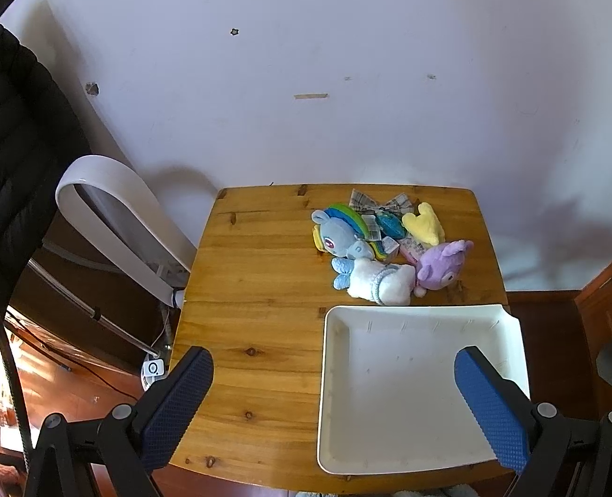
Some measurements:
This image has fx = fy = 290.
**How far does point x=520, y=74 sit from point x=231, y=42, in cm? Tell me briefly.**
My estimate is 54.7 centimeters.

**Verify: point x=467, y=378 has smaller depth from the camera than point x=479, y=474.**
Yes.

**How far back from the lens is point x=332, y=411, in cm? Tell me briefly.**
About 37.5 centimeters.

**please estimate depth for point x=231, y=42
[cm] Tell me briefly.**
Maybe 42.4 centimeters.

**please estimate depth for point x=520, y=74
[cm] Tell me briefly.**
Looks like 36.4 centimeters.

